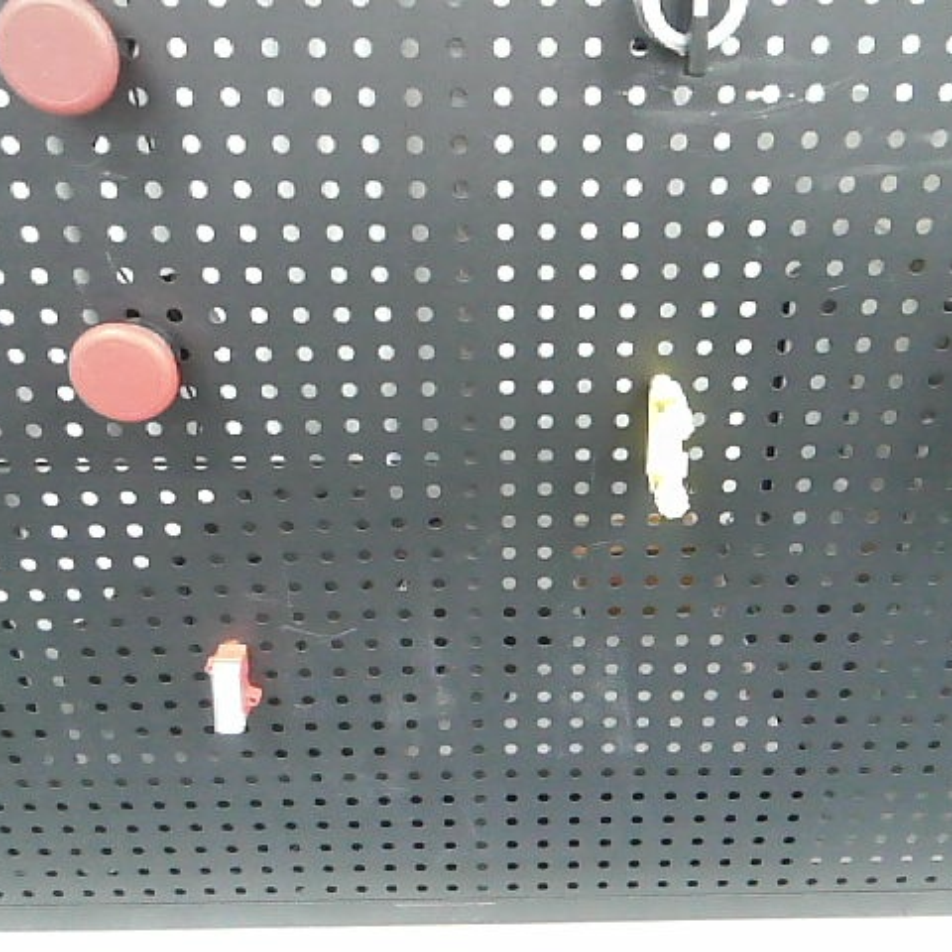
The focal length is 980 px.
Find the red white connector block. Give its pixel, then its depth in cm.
(235, 693), 43.7 cm
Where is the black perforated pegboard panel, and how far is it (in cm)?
(354, 455), 40.4 cm
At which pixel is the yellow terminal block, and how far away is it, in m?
(667, 461), 0.367 m
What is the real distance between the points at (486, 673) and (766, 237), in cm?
23.1
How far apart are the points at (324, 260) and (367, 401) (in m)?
0.059
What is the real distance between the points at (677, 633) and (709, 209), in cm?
19.0
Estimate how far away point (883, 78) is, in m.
0.347
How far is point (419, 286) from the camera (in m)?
0.373
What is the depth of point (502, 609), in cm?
44.2
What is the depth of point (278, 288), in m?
0.371
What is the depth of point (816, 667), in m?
0.458
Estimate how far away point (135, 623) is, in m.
0.440
